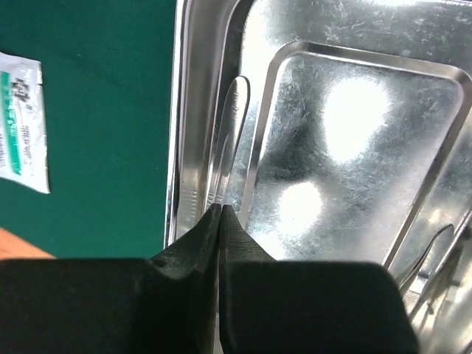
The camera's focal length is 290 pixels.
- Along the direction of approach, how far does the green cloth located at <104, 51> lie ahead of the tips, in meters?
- 0.074 meters.
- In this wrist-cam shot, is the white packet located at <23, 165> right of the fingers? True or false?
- False.
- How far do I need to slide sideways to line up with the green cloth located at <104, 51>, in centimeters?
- Left by 6.6 centimeters.
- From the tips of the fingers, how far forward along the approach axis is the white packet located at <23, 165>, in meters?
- 0.056 meters.
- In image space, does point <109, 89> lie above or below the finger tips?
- Above.
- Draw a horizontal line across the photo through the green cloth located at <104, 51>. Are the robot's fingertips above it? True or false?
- False.
